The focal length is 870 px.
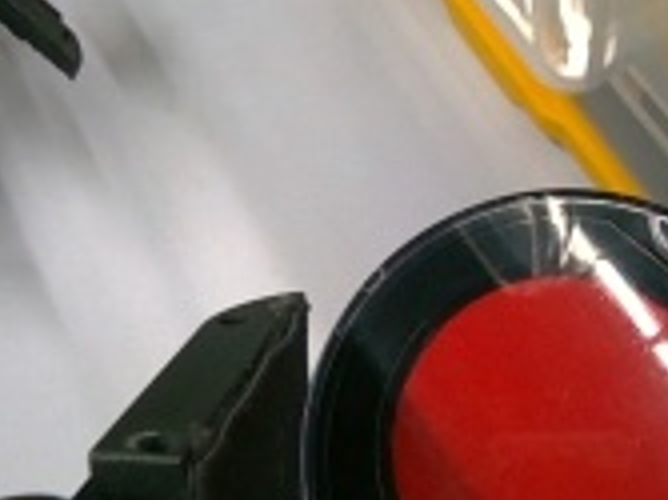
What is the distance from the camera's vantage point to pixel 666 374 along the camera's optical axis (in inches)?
3.09

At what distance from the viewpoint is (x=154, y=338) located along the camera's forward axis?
356mm

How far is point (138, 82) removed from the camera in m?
0.410

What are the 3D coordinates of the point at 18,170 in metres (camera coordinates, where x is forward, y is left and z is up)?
(0.401, 0.132, 0.034)

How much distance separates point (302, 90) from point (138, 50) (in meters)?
0.080

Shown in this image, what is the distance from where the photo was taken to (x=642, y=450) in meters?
0.077

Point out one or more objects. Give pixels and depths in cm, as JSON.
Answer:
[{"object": "disc", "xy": [570, 458], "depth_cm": 7.8}]

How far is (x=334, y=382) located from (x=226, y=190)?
0.986 feet

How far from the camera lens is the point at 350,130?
38.0cm

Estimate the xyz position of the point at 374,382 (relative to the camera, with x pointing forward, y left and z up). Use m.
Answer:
(0.083, -0.004, -0.013)

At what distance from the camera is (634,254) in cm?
8.3

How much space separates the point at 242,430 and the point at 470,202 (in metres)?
0.289

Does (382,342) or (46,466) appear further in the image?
(46,466)

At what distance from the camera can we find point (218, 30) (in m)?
0.414

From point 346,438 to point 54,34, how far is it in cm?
30.6

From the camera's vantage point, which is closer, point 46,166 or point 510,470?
point 510,470

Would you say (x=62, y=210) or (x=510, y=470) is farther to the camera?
(x=62, y=210)

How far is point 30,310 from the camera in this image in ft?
1.219
